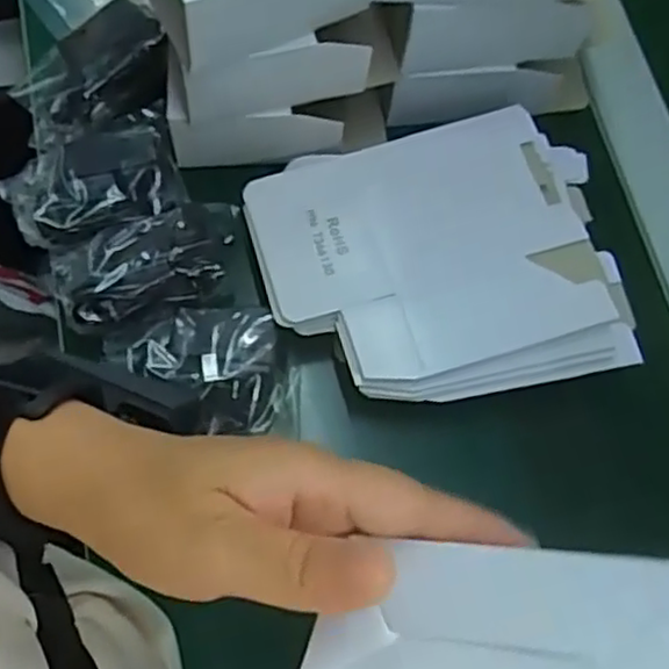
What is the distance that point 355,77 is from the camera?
1.616 feet

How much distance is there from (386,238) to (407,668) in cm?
32.5

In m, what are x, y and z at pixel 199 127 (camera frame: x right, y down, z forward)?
(-0.088, -0.134, 0.503)

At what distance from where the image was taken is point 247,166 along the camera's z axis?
1.828 feet

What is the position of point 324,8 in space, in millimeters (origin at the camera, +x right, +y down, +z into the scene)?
(-6, -183, 447)

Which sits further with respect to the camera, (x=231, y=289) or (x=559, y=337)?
(x=231, y=289)

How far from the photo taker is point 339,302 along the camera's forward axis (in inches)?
18.86

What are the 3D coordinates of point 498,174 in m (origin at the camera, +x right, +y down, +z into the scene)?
(0.103, -0.100, 0.503)

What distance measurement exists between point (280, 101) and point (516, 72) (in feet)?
0.527

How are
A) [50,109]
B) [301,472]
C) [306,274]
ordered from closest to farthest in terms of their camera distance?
[301,472], [306,274], [50,109]

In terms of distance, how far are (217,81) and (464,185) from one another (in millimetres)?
165

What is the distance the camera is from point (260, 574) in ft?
0.670

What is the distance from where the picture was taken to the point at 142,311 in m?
0.483

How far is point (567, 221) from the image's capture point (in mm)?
495

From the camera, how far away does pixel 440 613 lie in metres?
0.212

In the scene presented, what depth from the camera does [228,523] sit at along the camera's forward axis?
208mm

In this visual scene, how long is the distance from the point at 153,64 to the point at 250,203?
128mm

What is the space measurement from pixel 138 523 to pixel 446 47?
15.39 inches

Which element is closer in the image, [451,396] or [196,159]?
[451,396]

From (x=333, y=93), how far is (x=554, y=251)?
0.170m

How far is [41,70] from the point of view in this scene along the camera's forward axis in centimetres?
56.2

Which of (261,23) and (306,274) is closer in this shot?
(261,23)

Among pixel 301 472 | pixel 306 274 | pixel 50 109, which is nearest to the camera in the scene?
pixel 301 472
